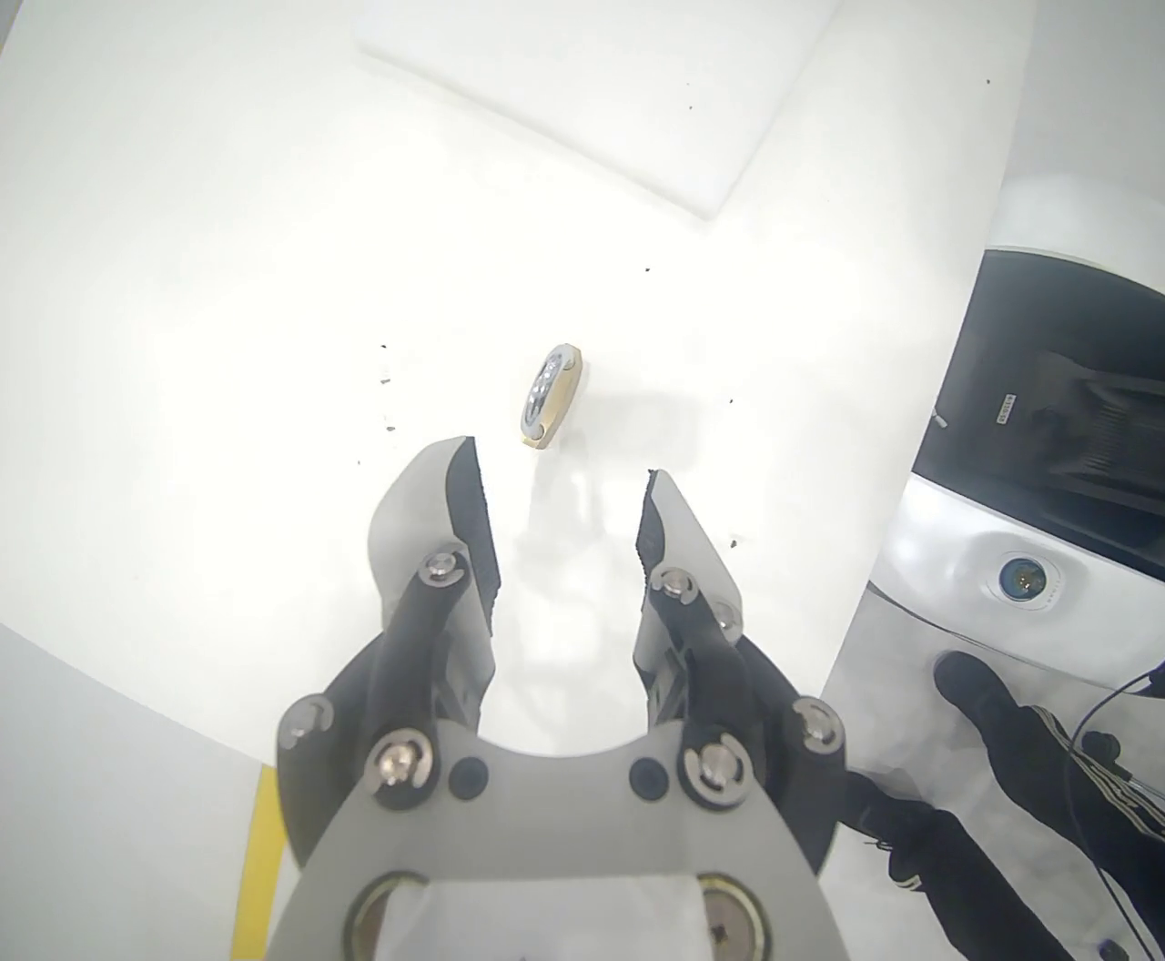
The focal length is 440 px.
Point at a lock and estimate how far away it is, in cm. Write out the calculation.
Pixel: (549, 394)
Edge pixels: (528, 445), (574, 345)
Apparent span = √((574 - 528)² + (445 - 345)²) = 110 px
Physical span ≈ 4.2 cm
Distance = focal length · physical span / apparent span = 440 · 4.2 / 110 = 16.8 cm
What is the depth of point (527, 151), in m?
0.20
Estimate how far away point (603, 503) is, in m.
0.21
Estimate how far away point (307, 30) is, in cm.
20.3
